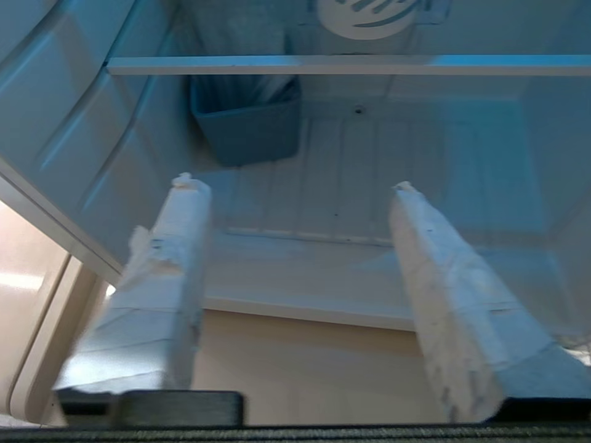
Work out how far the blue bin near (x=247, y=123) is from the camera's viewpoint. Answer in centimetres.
31.5
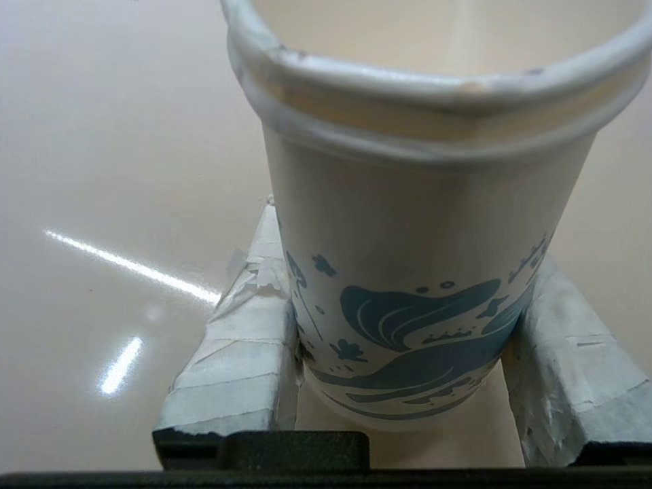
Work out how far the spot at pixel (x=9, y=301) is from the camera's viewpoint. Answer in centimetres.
16.3
